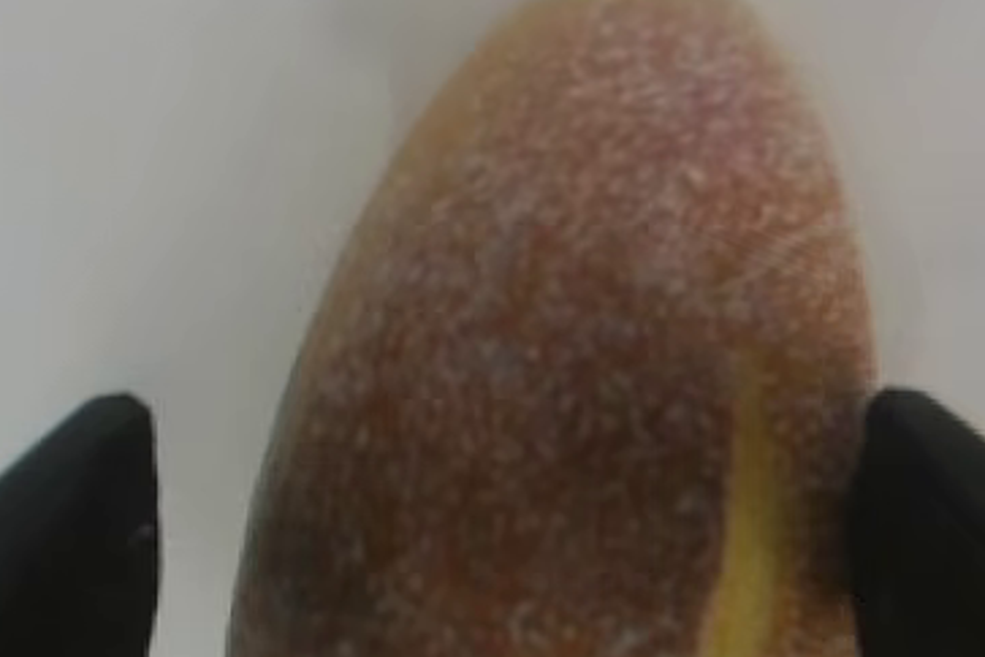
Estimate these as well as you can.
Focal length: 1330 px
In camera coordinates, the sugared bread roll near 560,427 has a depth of 10.9 centimeters.
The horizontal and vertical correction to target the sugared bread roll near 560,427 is 0.5 centimeters right and 1.2 centimeters up.
